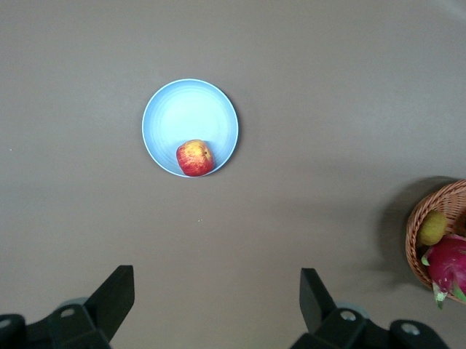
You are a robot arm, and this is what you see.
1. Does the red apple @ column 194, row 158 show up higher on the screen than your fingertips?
Yes.
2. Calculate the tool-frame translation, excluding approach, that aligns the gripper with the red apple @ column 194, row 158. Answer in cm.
6.7 centimetres left, then 6.6 centimetres up.
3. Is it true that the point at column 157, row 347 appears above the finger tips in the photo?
No.
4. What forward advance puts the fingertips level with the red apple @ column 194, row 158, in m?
0.380 metres.
